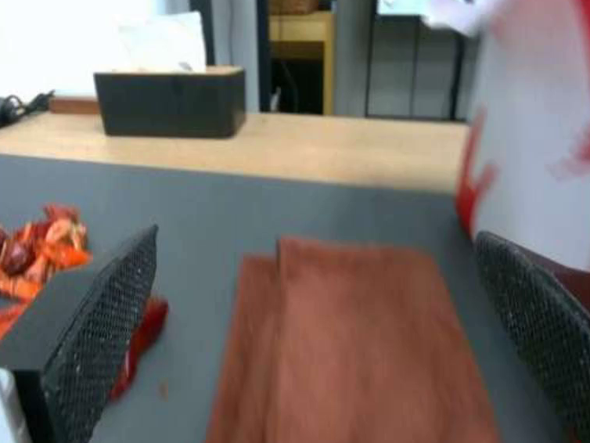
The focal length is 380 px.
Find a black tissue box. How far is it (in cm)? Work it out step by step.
Location: (144, 104)
Opposite edges: (98, 102), (244, 102)
Size in the image = 244 - 98 = 146 px
Physical size ≈ 23.6 cm
Distance = focal length × physical size / size in the image = 380 × 23.6 / 146 = 61.4 cm
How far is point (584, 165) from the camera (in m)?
0.186
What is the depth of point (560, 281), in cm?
9.0
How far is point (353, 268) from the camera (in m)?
0.290
